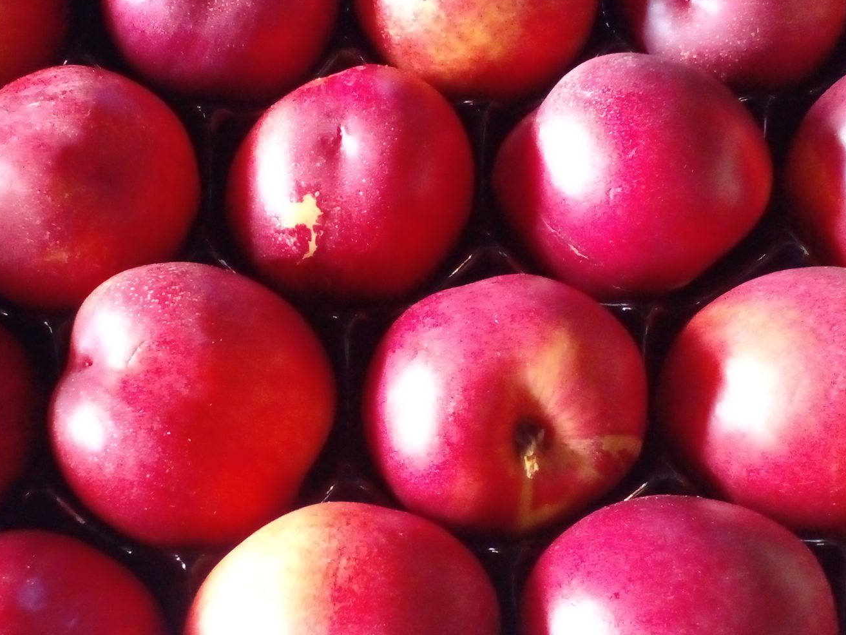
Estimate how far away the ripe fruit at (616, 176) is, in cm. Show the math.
Opposite edges: (493, 174), (772, 174)
Physical size ≈ 7.4 cm
Size in the image = 772 − 493 = 279 px
Focal length ≈ 1290 px
Depth = focal length × physical size ÷ size in the image = 1290 × 7.4 ÷ 279 = 34.2 cm
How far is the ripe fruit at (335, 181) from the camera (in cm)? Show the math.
Opposite edges: (228, 181), (473, 181)
Physical size ≈ 6.5 cm
Size in the image = 473 − 228 = 245 px
Depth = focal length × physical size ÷ size in the image = 1290 × 6.5 ÷ 245 = 34.2 cm
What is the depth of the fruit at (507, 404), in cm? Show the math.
Opposite edges: (364, 404), (647, 404)
Physical size ≈ 7.2 cm
Size in the image = 647 − 364 = 283 px
Depth = focal length × physical size ÷ size in the image = 1290 × 7.2 ÷ 283 = 32.8 cm
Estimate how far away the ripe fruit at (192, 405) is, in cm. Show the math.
Opposite edges: (188, 261), (188, 547)
Physical size ≈ 7.3 cm
Size in the image = 547 − 261 = 286 px
Depth = focal length × physical size ÷ size in the image = 1290 × 7.3 ÷ 286 = 32.9 cm
